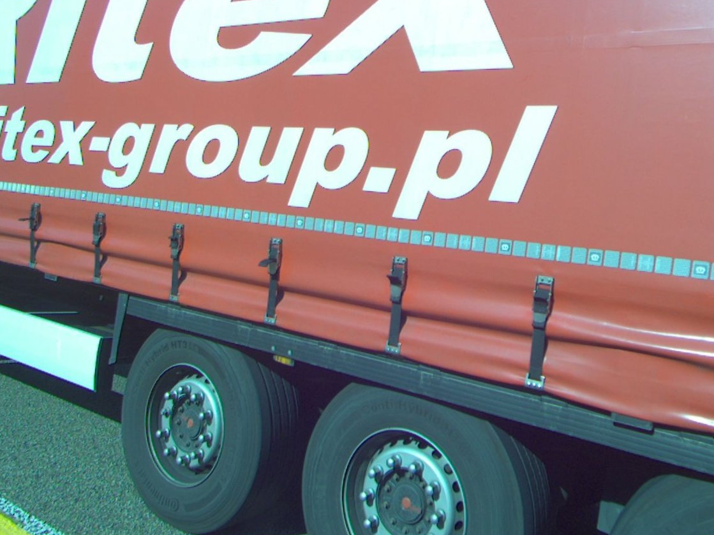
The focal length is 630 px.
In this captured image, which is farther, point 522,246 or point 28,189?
point 28,189

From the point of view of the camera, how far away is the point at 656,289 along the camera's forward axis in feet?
7.26

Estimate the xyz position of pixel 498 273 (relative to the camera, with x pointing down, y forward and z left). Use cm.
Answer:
(3, 266, -61)

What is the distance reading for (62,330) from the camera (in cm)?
843

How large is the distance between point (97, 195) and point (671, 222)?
9.74 feet

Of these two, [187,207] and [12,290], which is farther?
[12,290]

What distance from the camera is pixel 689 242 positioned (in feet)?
6.99

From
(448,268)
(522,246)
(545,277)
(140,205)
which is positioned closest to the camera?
(522,246)

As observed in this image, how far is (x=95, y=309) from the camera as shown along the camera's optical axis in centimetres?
442

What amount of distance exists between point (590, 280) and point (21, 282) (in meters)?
4.15

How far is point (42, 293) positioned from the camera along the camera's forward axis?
15.1 ft

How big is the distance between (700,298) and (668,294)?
115 millimetres

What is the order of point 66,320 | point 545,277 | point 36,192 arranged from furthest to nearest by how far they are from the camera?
point 66,320
point 36,192
point 545,277

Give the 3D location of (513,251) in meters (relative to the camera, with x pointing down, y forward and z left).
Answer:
(-0.05, 2.12, -0.54)

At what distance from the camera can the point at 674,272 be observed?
72.5 inches

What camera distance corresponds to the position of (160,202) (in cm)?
327

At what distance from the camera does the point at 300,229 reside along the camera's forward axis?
8.89 feet

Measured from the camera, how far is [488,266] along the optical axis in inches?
102

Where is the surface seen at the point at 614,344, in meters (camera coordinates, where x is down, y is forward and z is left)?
(0.31, 2.53, -1.07)

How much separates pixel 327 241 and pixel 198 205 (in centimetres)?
64

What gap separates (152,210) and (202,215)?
45 centimetres

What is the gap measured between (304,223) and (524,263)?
1.35 meters

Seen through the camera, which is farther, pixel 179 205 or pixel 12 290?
pixel 12 290
